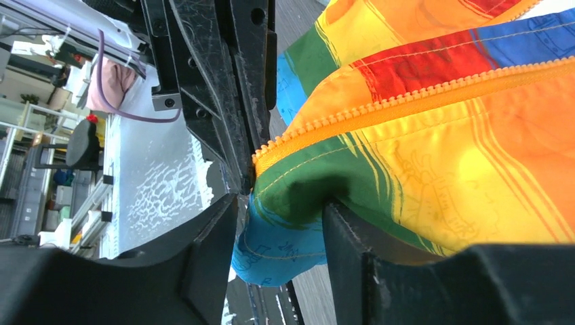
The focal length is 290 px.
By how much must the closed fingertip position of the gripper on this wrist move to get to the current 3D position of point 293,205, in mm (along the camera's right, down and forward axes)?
(7, -2, -28)

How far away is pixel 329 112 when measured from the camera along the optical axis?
12.2 centimetres

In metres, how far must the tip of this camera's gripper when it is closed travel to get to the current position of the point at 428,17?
0.205

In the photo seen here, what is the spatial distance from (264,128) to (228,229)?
0.151ft

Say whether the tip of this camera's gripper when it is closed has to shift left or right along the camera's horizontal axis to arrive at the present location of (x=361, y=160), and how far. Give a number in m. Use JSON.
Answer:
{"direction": "right", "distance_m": 0.034}

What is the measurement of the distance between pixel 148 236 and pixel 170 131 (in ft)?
0.745

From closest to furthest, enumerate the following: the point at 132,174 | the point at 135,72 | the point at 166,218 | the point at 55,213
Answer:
the point at 166,218, the point at 132,174, the point at 135,72, the point at 55,213

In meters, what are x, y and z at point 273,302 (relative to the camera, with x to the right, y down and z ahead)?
(-0.012, 0.162, 0.345)

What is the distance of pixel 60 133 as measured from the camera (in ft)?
11.722

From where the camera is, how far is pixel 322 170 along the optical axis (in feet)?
0.382

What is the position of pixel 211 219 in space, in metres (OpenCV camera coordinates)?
(-0.026, 0.019, 0.106)

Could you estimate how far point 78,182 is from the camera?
12.005 feet

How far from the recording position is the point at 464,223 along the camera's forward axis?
5.05 inches

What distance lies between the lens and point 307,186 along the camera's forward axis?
0.389 ft

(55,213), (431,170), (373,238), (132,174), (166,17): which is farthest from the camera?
(55,213)

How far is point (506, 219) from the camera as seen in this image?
129 mm

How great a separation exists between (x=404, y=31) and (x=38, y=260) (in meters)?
0.277

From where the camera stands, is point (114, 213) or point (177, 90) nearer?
point (177, 90)

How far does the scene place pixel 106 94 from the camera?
2.991ft

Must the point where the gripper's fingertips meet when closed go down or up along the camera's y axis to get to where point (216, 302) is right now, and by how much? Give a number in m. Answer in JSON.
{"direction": "down", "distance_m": 0.030}

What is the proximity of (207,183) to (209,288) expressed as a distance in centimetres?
41.2

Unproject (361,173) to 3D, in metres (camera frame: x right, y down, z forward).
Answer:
(0.031, 0.003, 0.120)

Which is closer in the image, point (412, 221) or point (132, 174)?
point (412, 221)

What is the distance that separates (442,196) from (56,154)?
387.5cm

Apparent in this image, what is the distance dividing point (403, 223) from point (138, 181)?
0.693 metres

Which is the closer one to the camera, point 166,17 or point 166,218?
point 166,17

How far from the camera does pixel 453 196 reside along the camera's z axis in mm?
127
